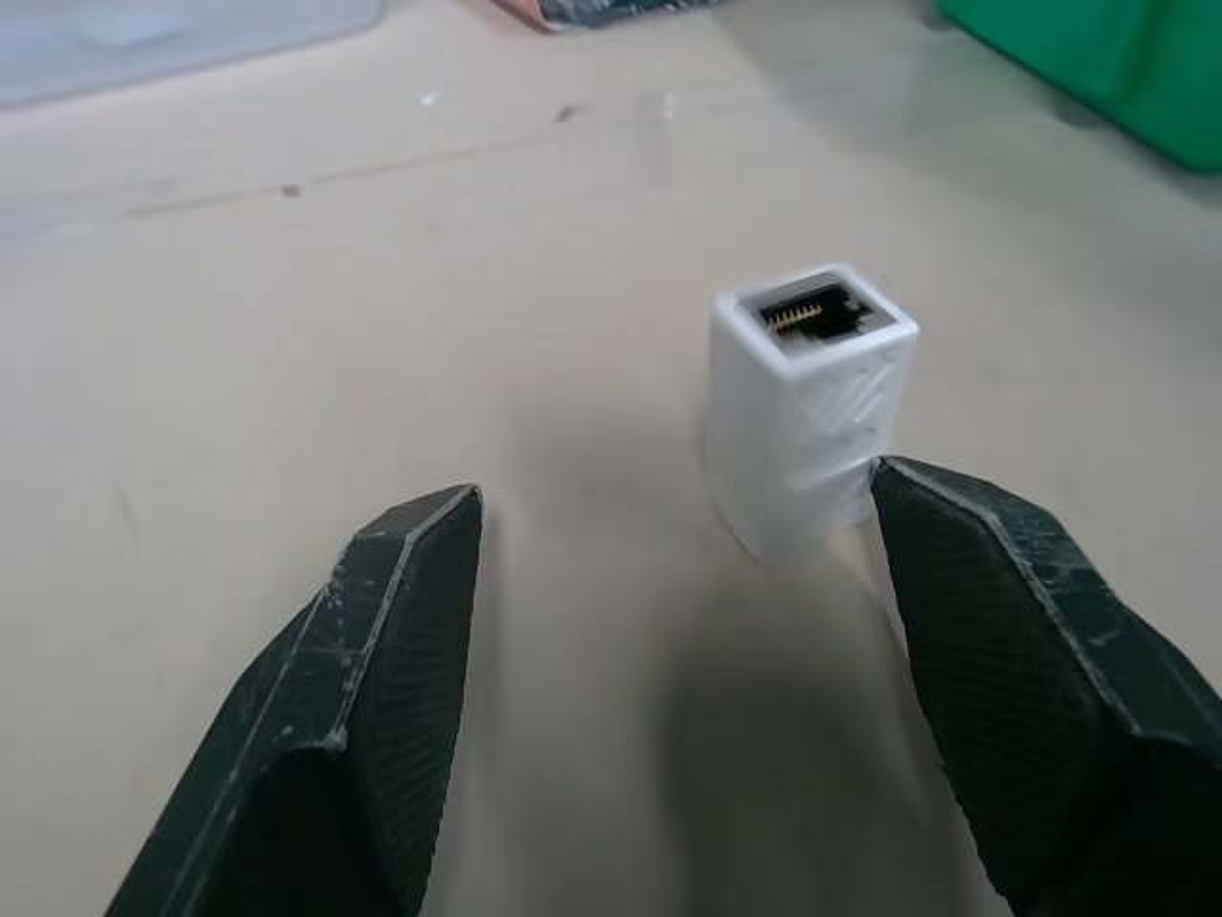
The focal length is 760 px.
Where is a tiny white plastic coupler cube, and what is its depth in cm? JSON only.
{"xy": [810, 413], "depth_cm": 9.0}
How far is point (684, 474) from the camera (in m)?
0.12
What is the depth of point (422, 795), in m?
0.07
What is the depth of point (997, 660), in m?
0.07
